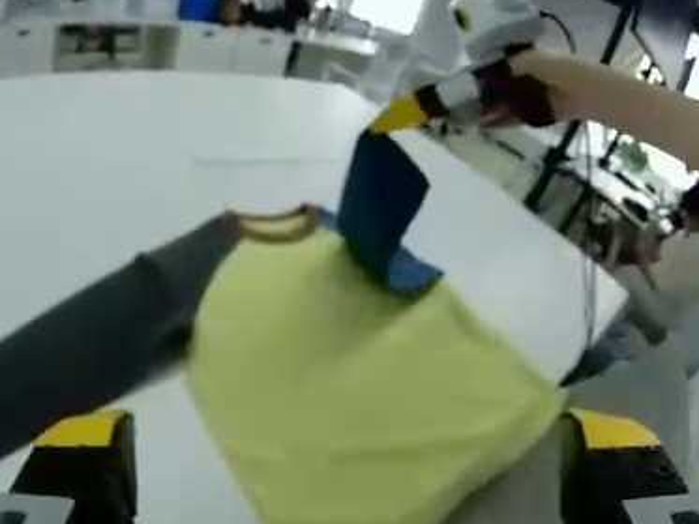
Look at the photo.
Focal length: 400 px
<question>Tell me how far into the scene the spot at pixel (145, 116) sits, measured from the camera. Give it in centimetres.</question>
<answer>Somewhere near 68.3 cm.</answer>
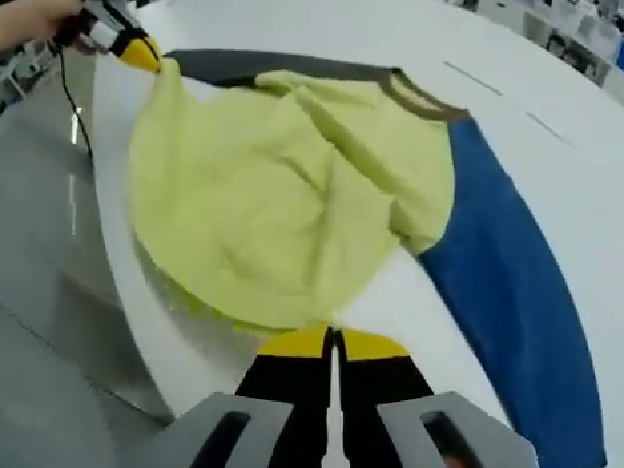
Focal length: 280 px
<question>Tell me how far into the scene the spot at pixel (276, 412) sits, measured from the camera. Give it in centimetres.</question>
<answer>Somewhere near 5.9 cm.</answer>
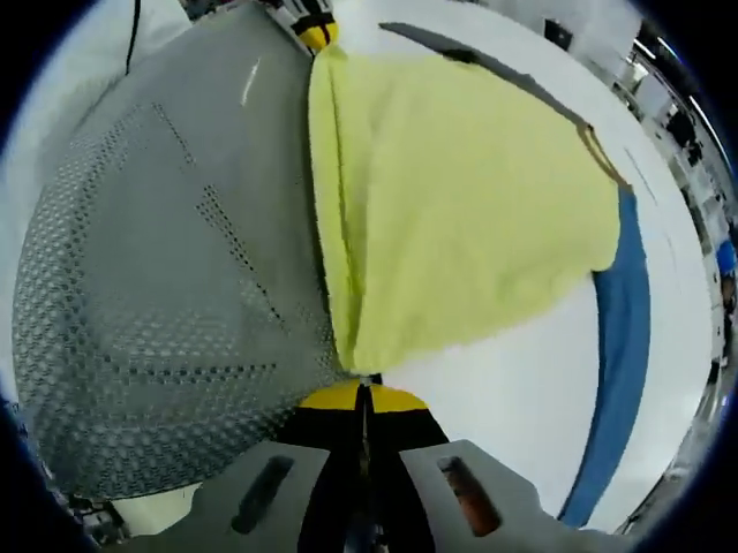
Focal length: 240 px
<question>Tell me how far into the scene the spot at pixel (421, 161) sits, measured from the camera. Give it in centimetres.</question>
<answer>Somewhere near 17.8 cm.</answer>
